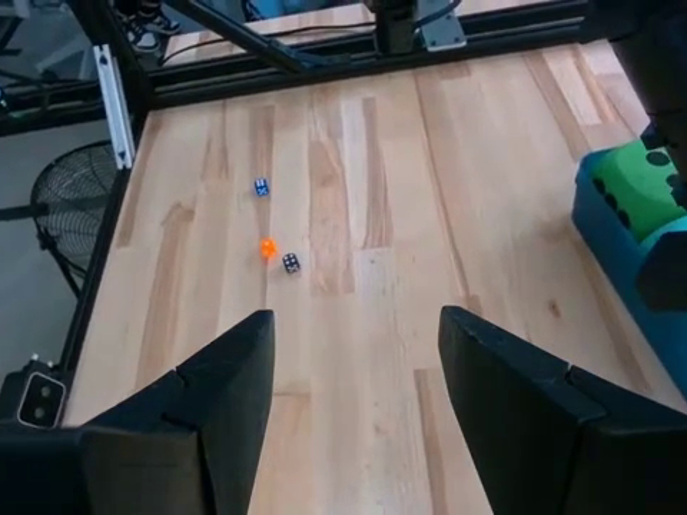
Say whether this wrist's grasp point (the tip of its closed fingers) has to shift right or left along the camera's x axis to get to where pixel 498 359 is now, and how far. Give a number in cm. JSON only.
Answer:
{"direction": "right", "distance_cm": 2.0}

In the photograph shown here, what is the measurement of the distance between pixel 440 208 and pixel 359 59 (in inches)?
10.49

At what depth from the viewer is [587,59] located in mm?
586

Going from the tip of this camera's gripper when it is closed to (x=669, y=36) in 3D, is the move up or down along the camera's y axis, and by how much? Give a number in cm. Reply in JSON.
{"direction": "up", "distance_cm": 12.4}

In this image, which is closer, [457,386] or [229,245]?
[457,386]

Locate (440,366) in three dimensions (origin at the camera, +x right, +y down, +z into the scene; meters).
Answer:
(0.081, 0.092, 0.396)

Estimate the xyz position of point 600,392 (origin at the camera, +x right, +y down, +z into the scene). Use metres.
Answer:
(0.036, 0.019, 0.067)

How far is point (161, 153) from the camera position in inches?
23.52

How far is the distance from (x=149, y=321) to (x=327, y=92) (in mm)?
372

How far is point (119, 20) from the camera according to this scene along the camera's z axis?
0.546 meters

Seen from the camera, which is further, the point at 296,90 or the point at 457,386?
the point at 296,90

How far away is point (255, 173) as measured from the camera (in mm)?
552

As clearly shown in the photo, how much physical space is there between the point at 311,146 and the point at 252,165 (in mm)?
75

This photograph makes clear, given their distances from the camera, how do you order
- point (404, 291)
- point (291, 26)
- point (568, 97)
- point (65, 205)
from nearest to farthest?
point (404, 291)
point (568, 97)
point (291, 26)
point (65, 205)

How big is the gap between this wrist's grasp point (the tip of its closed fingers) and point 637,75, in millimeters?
234

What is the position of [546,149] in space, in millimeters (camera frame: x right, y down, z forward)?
(220, -117, 513)

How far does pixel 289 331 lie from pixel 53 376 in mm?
217

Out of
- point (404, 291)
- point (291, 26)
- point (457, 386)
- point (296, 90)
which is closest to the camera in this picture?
point (457, 386)

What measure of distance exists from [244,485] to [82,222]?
1.251 metres

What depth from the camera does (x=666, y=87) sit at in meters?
0.242

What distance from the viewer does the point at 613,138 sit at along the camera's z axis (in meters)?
0.510

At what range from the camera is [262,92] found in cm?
64.1

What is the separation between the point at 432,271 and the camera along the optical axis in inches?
17.63

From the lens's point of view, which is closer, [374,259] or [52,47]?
[374,259]

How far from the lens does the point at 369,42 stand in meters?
0.646

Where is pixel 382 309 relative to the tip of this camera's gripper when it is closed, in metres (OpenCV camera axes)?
(0.030, 0.030, 0.322)

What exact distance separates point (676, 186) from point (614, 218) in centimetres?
9.9
